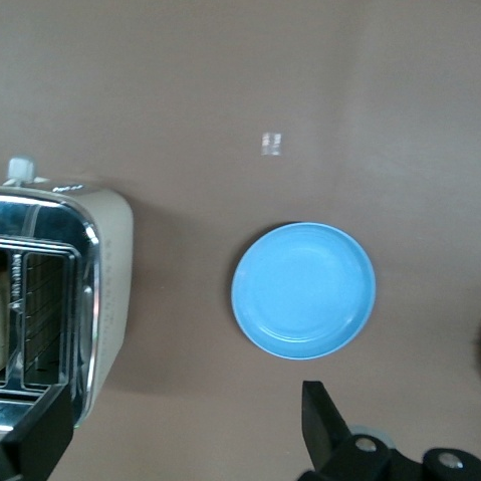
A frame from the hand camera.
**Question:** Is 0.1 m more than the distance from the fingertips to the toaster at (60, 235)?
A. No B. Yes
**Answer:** A

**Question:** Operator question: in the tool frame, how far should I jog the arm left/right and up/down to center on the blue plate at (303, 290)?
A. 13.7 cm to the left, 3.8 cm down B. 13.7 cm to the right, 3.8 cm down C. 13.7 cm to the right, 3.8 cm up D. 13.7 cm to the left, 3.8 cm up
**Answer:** B

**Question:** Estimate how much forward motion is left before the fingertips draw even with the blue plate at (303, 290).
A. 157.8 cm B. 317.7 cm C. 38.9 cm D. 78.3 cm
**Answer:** C

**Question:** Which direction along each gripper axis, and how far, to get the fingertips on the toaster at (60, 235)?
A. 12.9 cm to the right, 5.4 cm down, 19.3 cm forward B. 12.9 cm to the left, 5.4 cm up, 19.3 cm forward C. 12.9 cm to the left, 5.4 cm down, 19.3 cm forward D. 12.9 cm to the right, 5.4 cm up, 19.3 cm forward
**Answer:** B

